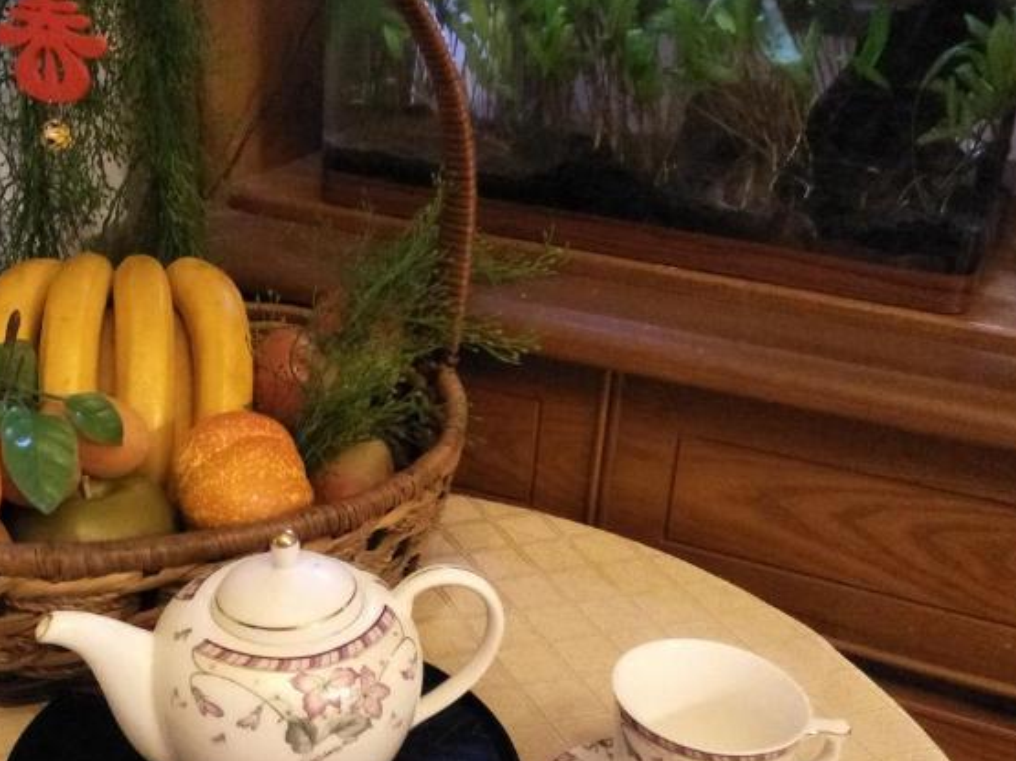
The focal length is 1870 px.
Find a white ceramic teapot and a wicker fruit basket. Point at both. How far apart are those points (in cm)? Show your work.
White ceramic teapot: at (275, 677), depth ≈ 83.4 cm
Wicker fruit basket: at (21, 584), depth ≈ 94.2 cm
Gap across the image ≈ 13.9 cm
Depth gap = 94.2 - 83.4 = 10.8 cm
Straight-line distance = sqrt(gap across the image^2 + depth gap^2) = sqrt(13.9^2 + 10.8^2) = 17.6 cm
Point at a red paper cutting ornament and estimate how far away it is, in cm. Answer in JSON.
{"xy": [46, 11], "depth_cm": 101.5}
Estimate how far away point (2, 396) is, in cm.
101.3
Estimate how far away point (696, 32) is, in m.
1.267
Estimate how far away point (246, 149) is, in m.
1.473
